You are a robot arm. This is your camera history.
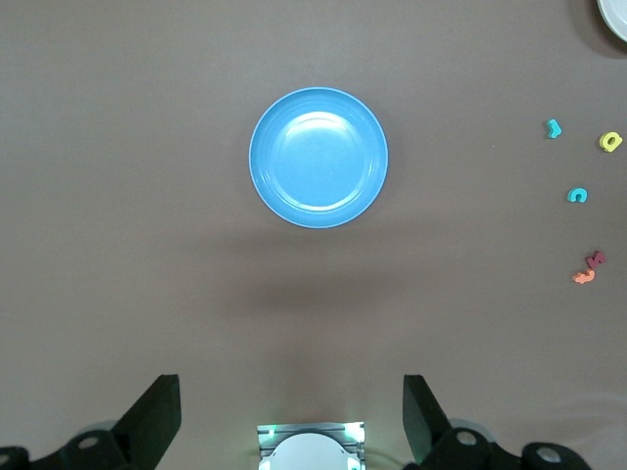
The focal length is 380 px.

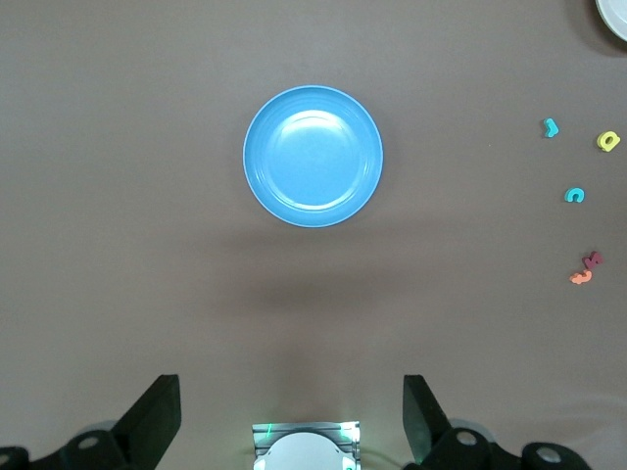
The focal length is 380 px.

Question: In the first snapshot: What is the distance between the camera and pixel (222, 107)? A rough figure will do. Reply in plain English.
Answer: From the lens, pixel (222, 107) is about 54 centimetres away.

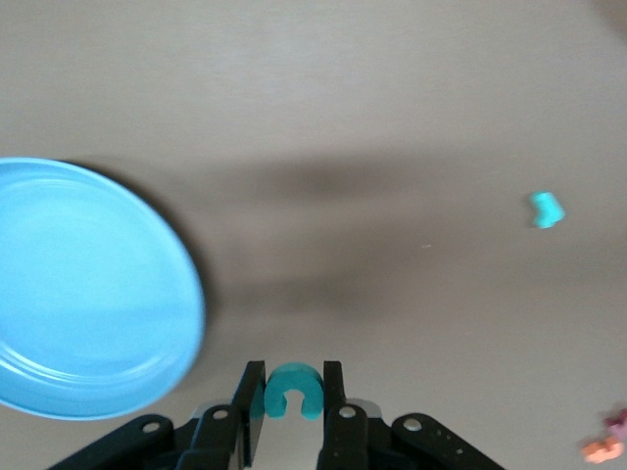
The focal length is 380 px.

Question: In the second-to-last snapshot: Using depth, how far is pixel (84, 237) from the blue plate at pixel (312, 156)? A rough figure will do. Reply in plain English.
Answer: In the real scene, pixel (84, 237) and the blue plate at pixel (312, 156) are separated by 38 centimetres, point to point.

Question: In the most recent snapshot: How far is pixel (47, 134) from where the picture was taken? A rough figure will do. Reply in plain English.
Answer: From the lens, pixel (47, 134) is about 25 centimetres away.

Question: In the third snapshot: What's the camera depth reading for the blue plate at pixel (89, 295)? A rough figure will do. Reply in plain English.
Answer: The blue plate at pixel (89, 295) lies at roughly 28 centimetres from the camera.

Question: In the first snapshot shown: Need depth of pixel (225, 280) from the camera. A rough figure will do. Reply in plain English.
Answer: Along the camera's viewing axis, pixel (225, 280) is 61 centimetres out.

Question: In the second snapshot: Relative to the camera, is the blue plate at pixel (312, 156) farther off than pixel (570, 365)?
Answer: no

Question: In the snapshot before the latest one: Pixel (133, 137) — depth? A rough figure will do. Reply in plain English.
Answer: Relative to the camera, pixel (133, 137) sits at a depth of 55 centimetres.

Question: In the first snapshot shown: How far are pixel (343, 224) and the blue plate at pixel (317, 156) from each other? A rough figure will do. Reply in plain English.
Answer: Between pixel (343, 224) and the blue plate at pixel (317, 156), the distance is 11 centimetres.

